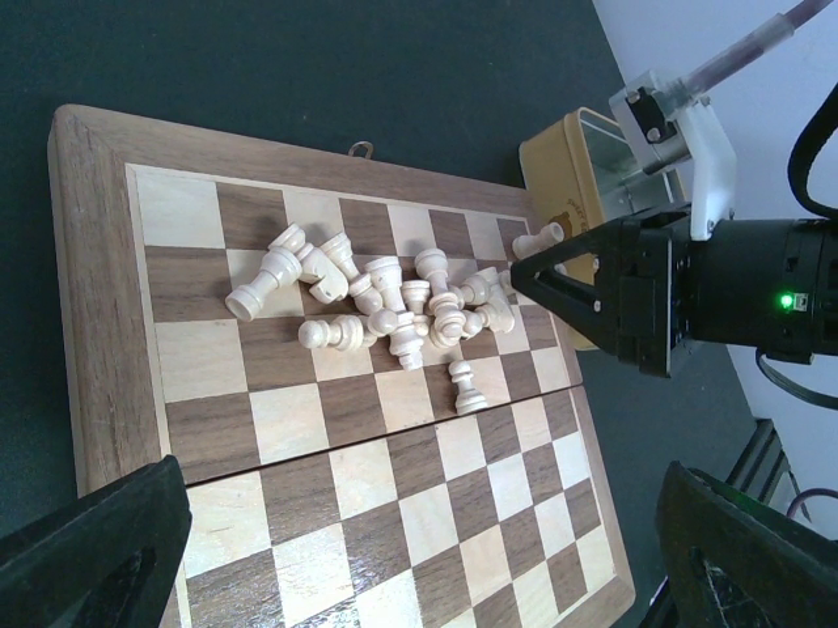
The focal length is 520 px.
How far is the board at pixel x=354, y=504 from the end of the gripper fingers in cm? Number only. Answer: 13.2
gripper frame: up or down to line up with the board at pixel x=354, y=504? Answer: down
